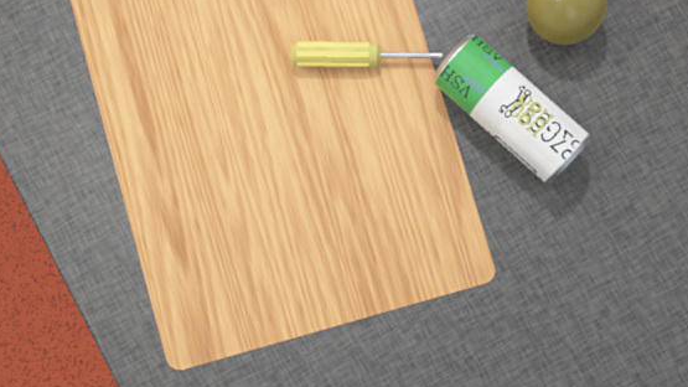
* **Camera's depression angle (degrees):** 78
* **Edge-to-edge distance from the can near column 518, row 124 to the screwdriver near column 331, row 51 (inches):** 0.3
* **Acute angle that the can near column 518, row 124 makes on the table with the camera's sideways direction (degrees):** 43
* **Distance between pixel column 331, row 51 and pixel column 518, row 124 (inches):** 6.8
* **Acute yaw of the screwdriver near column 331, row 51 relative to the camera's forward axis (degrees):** 87
